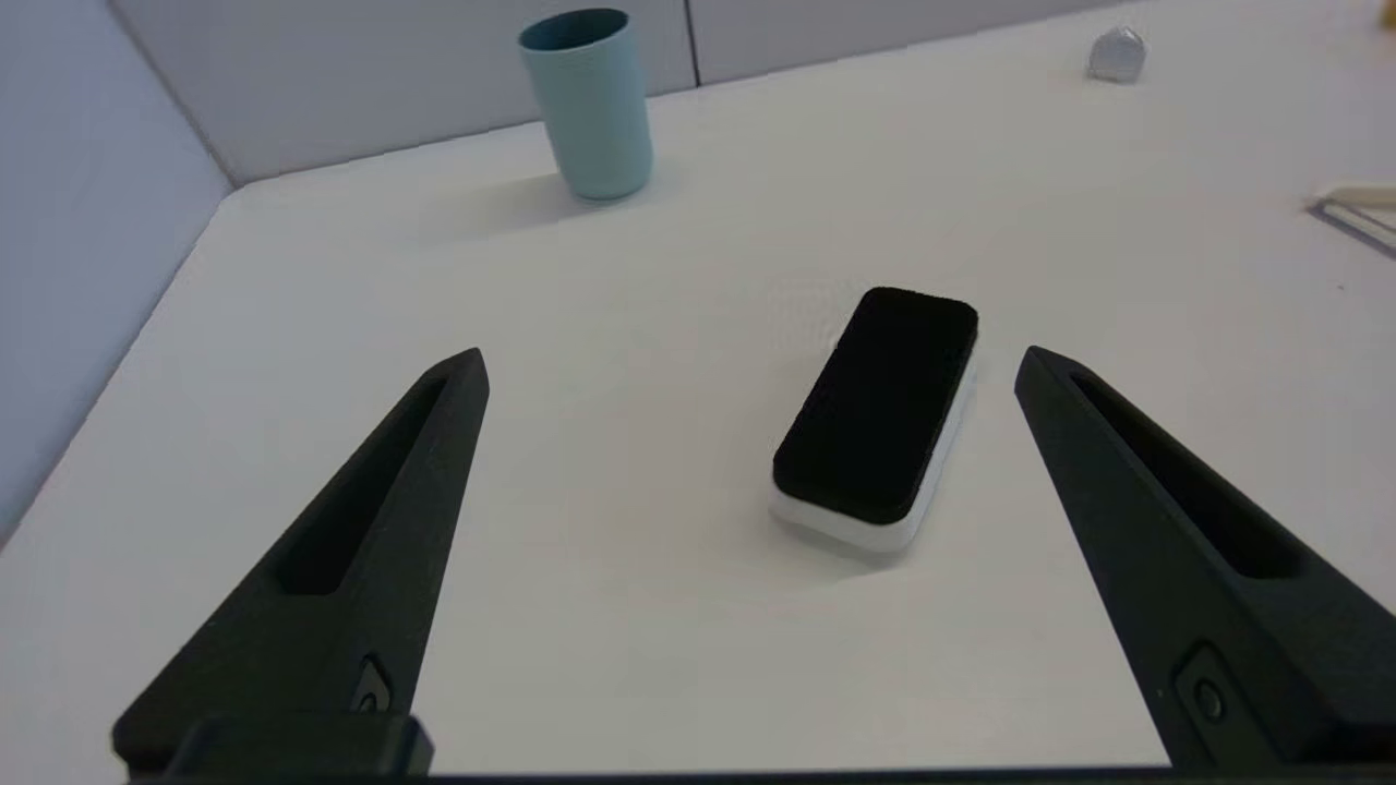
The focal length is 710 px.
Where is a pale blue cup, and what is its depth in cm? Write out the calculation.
Location: (608, 145)
Endpoints: (543, 117), (643, 92)
Apparent size = √((643 - 543)² + (117 - 92)²) = 103 px
True size ≈ 6.7 cm
Depth = focal length × true size / apparent size = 710 × 6.7 / 103 = 46.2 cm
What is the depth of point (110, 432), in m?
0.41
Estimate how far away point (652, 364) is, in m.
0.37
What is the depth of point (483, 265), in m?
0.47
